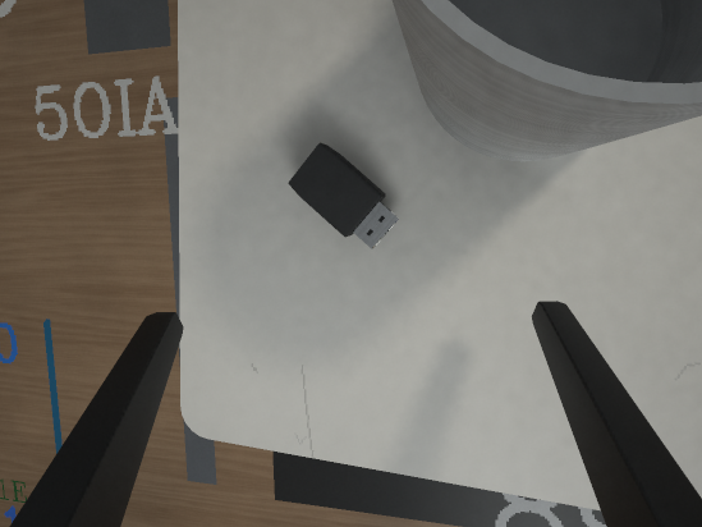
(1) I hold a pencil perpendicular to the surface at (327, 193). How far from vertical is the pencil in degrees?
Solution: 0 deg
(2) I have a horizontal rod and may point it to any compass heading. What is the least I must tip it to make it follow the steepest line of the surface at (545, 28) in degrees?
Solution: 0 deg
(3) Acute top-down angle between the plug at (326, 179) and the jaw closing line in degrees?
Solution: 42 deg
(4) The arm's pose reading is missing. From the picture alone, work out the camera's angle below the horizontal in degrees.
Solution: 72 deg
